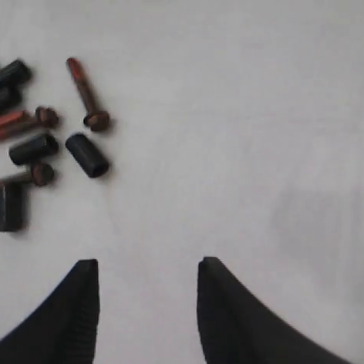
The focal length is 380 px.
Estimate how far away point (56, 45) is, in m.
0.32
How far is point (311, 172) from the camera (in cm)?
22.4
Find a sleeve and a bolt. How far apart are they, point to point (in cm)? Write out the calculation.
Sleeve: at (87, 154), depth: about 26.8 cm
Bolt: at (84, 92), depth: about 28.9 cm
Difference in the image plane: about 4.8 cm
Depth difference = 28.9 - 26.8 = 2.1 cm
Distance = sqrt(difference in the image plane^2 + depth difference^2) = sqrt(4.8^2 + 2.1^2) = 5.2 cm
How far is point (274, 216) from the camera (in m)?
0.23
